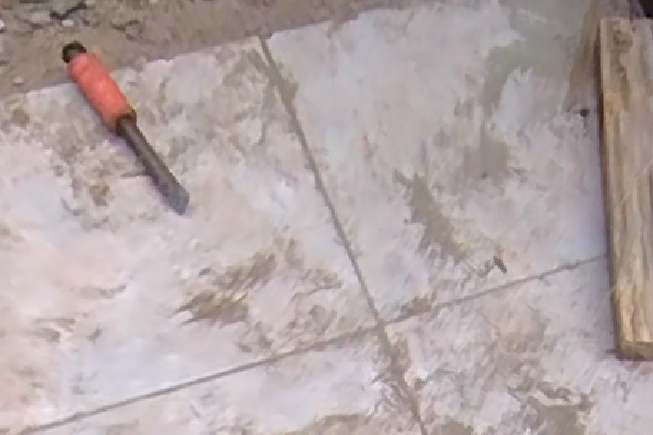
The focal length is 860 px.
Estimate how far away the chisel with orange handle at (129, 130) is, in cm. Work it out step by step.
Endpoints: (65, 44), (188, 205)
Physical span ~ 19.5 cm
Span in pixels = sqrt((188 - 65)**2 + (205 - 44)**2) = 203 px
Depth = focal length * physical span / span in pixels = 860 * 19.5 / 203 = 82.6 cm
